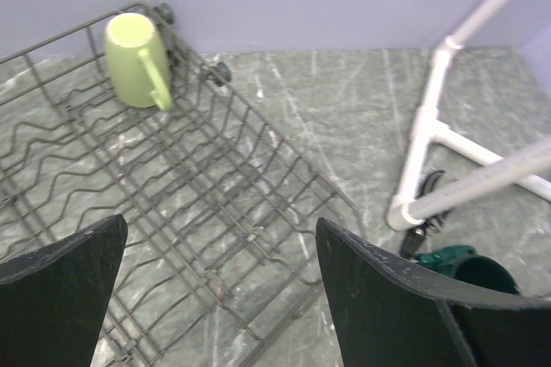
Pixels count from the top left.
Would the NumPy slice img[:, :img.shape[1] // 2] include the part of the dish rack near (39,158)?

yes

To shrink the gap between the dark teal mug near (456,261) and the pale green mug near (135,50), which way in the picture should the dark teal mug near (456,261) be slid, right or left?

left

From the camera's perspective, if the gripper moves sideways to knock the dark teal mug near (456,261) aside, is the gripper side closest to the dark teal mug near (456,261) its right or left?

right

